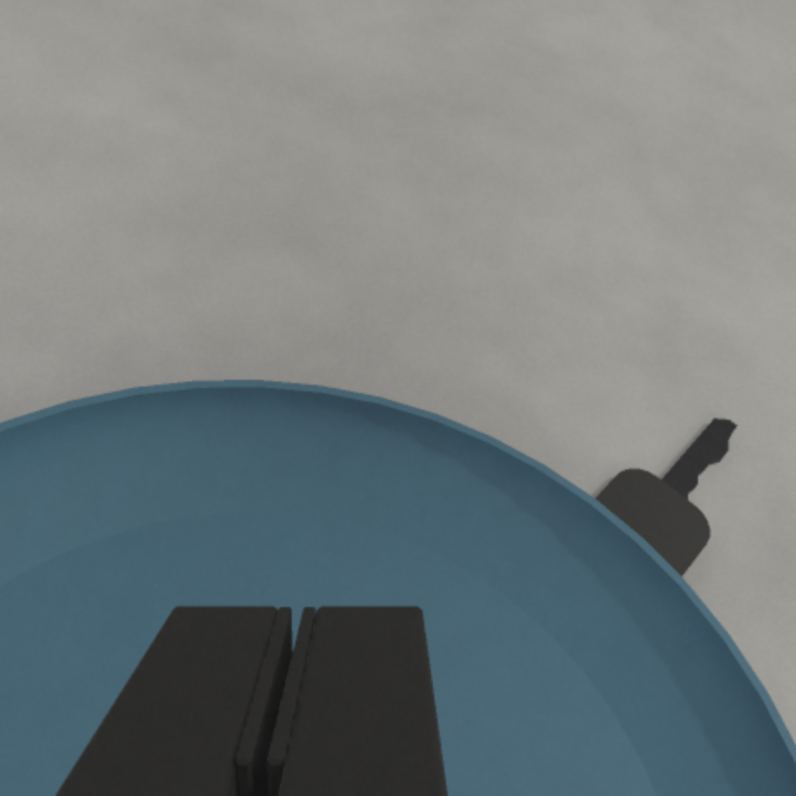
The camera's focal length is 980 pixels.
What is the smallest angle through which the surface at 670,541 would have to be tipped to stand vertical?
Approximately 90 degrees.
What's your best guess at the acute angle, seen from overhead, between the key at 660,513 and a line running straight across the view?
Approximately 49 degrees.
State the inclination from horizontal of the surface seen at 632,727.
Approximately 20 degrees.
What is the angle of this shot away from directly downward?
Approximately 40 degrees.
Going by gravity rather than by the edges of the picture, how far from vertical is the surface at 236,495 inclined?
Approximately 69 degrees.
